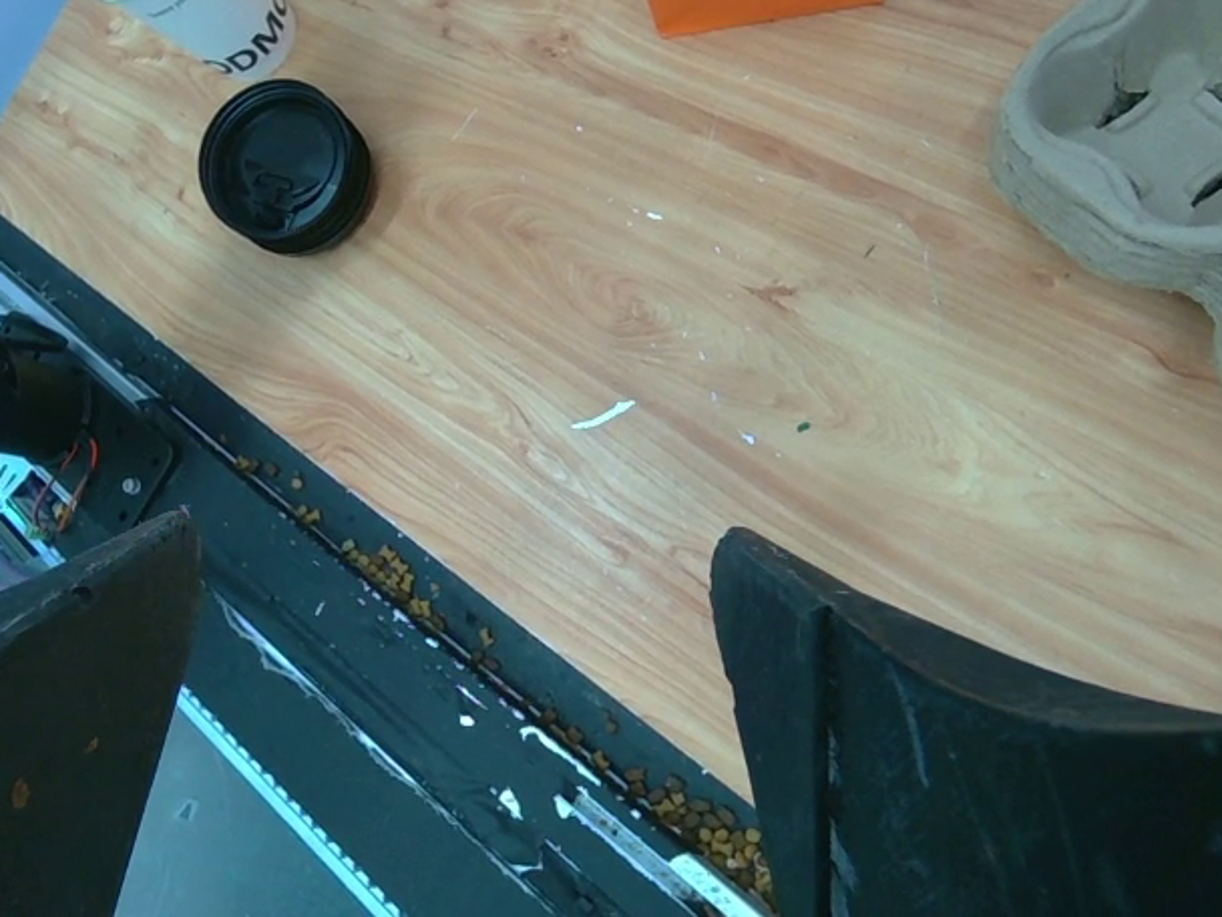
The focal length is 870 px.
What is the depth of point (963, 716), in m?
0.069
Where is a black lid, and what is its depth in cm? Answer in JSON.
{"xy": [286, 157], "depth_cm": 49.6}
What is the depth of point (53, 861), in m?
0.099
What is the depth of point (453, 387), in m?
0.472
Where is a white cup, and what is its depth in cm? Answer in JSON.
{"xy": [210, 1], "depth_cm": 49.3}
